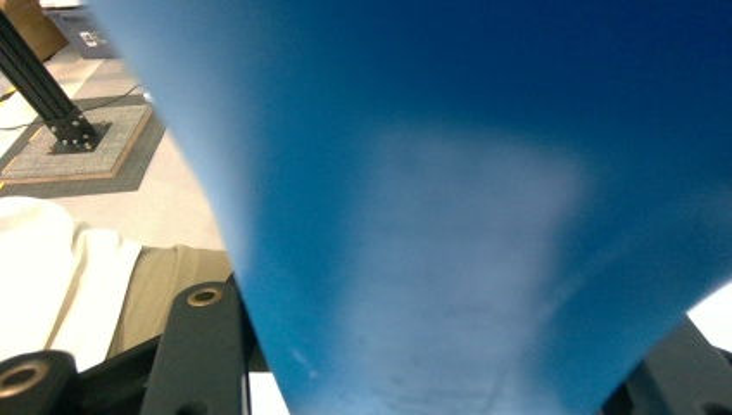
The spot at pixel <109, 258> is how far from the camera?

Depth: 13.3 inches.

The spot at pixel <61, 51> is how far from the camera?

Depth: 77.0 inches.

The spot at pixel <144, 282> is how far from the camera?

Depth: 13.0 inches.

The spot at pixel <106, 113> is how far from the camera?

Depth: 59.4 inches.

The spot at pixel <237, 388> is how far from the camera?

Depth: 2.0 inches.

The spot at pixel <18, 185> is how far from the camera?

Depth: 50.2 inches.

In this picture, how far from the camera is the spot at pixel <663, 395>?

The camera is 2.1 inches from the spot at pixel <663, 395>.

How far does the spot at pixel <144, 282> sit from the spot at pixel <237, 388>?

About 13.1 inches, straight-line.

